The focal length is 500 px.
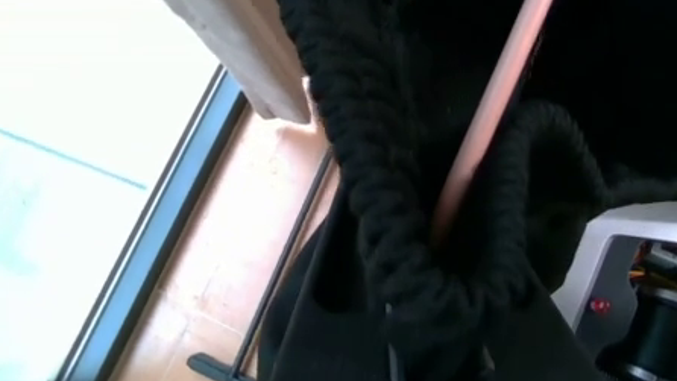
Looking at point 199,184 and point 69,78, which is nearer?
point 69,78

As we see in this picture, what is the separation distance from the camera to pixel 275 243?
132.2 cm

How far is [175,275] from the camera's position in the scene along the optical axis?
137.4cm

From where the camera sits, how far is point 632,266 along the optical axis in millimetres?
899

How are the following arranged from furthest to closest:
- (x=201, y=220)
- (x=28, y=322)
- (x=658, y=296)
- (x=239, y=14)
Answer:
1. (x=201, y=220)
2. (x=28, y=322)
3. (x=658, y=296)
4. (x=239, y=14)

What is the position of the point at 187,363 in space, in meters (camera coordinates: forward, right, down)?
(1.291, -0.386, 0.440)

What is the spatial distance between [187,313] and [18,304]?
377 millimetres

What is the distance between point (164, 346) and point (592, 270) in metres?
1.056

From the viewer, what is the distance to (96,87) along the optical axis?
1063 millimetres

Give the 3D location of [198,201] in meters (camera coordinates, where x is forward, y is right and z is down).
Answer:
(1.411, -0.394, 0.028)

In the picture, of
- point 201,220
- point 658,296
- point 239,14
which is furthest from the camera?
point 201,220

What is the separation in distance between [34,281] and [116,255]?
21.0 centimetres

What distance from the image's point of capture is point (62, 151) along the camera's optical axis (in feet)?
3.517

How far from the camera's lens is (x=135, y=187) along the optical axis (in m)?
1.304

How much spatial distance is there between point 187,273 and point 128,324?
0.618 ft

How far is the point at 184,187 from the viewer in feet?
4.436

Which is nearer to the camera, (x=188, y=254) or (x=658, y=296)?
(x=658, y=296)

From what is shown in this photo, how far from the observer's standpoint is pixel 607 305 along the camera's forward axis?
0.888 m

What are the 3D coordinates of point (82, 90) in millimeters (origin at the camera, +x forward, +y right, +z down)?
(1039, -524, -206)

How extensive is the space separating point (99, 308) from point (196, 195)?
1.235 ft

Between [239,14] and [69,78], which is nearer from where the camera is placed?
[239,14]

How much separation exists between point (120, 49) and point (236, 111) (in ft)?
1.289

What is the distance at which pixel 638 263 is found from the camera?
0.921m
